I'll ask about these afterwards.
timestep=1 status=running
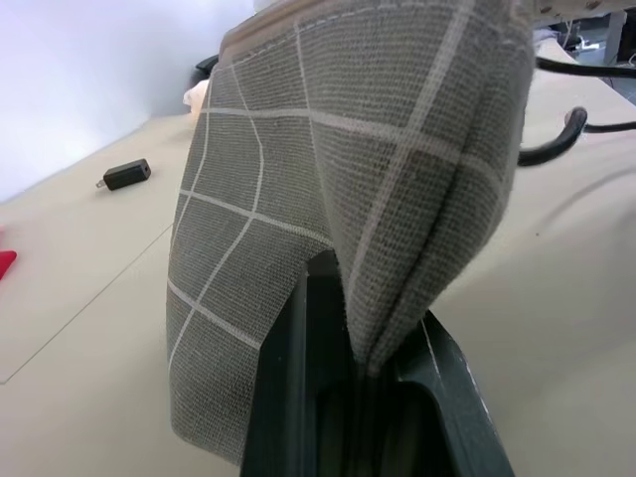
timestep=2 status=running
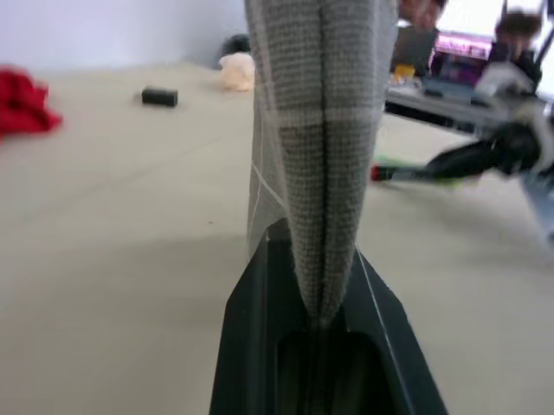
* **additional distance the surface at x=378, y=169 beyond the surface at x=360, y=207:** 0.30 metres
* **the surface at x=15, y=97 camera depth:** 0.39 metres
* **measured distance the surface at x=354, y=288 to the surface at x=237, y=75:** 0.63 metres
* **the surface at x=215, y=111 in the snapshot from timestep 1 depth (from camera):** 0.16 metres
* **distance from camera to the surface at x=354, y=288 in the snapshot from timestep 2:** 0.06 metres
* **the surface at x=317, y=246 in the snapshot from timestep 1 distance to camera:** 0.10 metres
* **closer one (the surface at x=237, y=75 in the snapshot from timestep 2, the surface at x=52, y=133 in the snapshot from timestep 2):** the surface at x=52, y=133 in the snapshot from timestep 2
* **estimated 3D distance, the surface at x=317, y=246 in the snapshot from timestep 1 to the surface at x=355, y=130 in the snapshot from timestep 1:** 0.04 metres
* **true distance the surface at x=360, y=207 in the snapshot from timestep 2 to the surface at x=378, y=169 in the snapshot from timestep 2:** 0.32 metres
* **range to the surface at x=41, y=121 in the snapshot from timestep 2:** 0.39 metres
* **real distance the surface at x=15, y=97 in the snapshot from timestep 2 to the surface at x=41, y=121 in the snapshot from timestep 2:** 0.04 metres
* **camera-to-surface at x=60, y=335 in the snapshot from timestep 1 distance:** 0.27 metres
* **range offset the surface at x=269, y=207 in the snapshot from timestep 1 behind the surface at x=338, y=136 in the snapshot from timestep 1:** 0.05 metres
